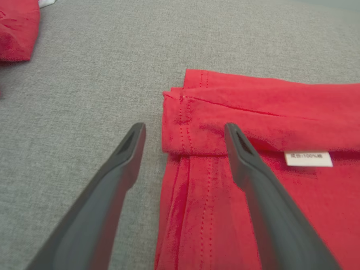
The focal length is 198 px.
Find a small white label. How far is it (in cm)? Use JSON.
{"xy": [308, 159], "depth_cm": 12.0}
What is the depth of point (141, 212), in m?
0.115
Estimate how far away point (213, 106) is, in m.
0.124
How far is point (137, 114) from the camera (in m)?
0.149
